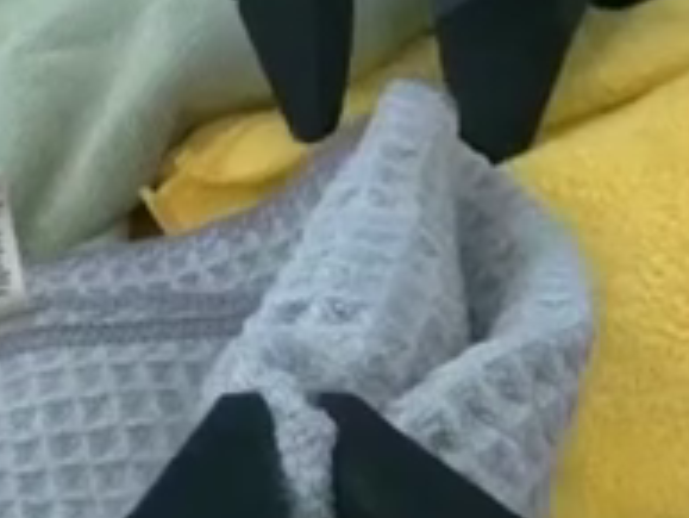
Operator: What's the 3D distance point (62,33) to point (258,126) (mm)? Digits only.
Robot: 63
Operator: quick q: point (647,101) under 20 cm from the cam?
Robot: no
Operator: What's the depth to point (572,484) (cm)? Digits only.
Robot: 19.6
